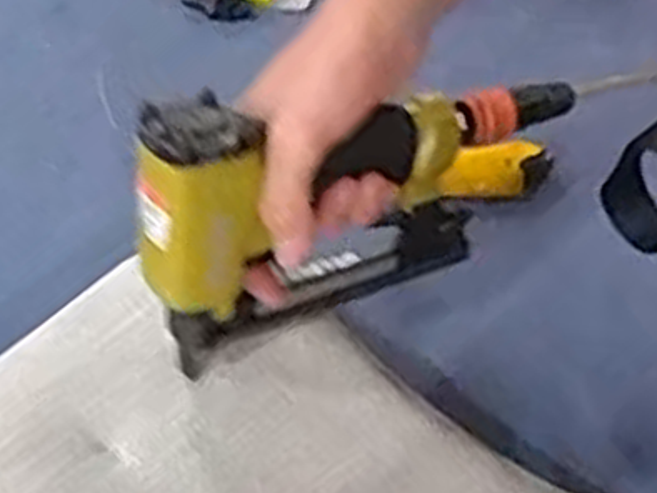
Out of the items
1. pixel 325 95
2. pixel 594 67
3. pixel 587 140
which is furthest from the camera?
pixel 594 67

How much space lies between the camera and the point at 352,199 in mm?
575

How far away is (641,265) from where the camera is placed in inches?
28.60

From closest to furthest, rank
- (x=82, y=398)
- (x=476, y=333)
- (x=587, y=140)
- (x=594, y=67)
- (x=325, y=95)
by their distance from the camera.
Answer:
(x=325, y=95), (x=82, y=398), (x=476, y=333), (x=587, y=140), (x=594, y=67)

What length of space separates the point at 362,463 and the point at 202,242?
128 mm

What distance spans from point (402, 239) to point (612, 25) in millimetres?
362

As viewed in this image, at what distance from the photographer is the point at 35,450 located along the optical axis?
0.571m

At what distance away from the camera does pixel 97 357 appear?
24.06 inches

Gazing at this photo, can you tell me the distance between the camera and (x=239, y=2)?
2.898 feet

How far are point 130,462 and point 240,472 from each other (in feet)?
0.174

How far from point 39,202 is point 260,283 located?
0.729ft

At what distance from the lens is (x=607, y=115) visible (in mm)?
788

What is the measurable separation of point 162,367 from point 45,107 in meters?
0.276

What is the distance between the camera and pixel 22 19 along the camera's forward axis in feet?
2.848

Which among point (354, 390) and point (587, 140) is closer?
point (354, 390)

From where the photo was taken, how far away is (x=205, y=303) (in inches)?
22.05

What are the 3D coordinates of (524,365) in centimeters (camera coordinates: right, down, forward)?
(10.9, 6.7, 68.5)

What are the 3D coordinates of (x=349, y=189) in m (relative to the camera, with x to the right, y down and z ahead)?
(0.010, -0.027, 0.572)

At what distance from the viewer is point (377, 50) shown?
53.6 centimetres

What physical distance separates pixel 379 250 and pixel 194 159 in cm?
16.0

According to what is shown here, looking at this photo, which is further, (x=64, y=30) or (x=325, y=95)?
(x=64, y=30)

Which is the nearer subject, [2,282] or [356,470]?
[356,470]

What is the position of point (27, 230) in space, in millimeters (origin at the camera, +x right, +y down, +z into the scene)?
(-185, -10, 735)
